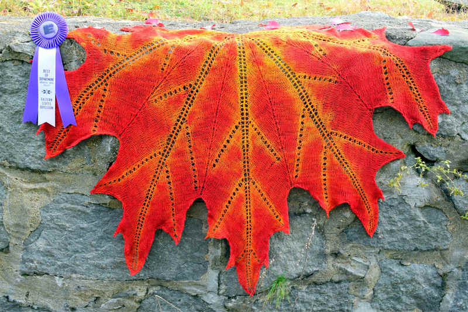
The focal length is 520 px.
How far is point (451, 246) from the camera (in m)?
1.72
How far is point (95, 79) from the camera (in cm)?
154.6
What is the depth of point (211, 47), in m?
1.57
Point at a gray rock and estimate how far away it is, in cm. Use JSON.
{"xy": [101, 252], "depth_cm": 164.5}
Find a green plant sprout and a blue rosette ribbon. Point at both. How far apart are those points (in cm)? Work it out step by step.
Green plant sprout: pixel (278, 291), depth ~ 167.4 cm
Blue rosette ribbon: pixel (48, 73), depth ~ 154.4 cm
Difference across the image ~ 97.2 cm
Depth difference = 167.4 - 154.4 = 13.0 cm
Straight-line distance = sqrt(difference across the image**2 + depth difference**2) = sqrt(97.2**2 + 13.0**2) = 98.1 cm
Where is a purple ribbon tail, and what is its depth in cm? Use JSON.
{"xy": [62, 93], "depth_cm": 154.7}
